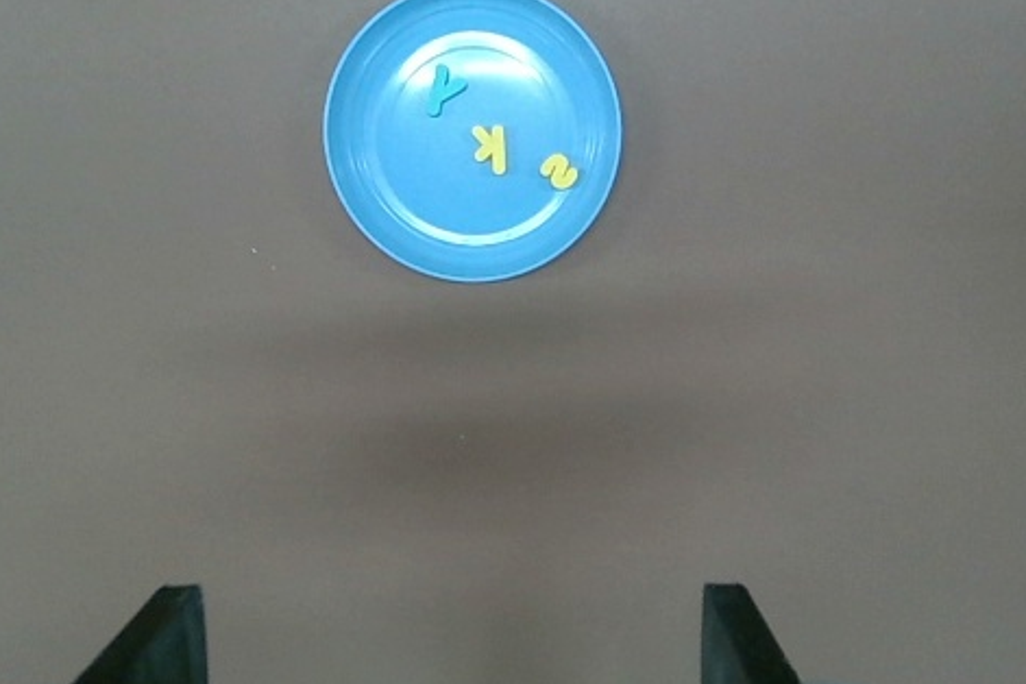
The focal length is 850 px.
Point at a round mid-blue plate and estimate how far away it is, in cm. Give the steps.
Location: (471, 112)
Edges: (325, 130), (621, 130)
Size in the image = 621 − 325 = 296 px
True size ≈ 19.8 cm
Depth = focal length × true size / size in the image = 850 × 19.8 / 296 = 56.9 cm
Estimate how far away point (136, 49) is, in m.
0.572
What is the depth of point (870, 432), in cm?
62.0
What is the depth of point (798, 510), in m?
0.631
